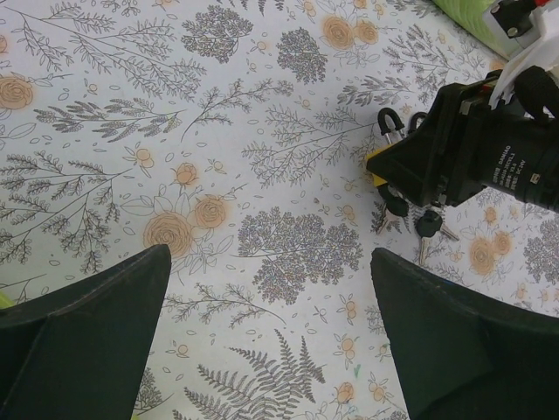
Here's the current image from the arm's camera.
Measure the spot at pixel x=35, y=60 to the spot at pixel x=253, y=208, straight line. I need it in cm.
21.2 centimetres
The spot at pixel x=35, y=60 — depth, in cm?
26.8 centimetres
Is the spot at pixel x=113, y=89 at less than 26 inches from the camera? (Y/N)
Y
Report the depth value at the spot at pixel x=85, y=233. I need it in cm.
26.4 centimetres
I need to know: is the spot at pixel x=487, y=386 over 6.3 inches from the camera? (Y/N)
N
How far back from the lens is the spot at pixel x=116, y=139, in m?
0.282 metres
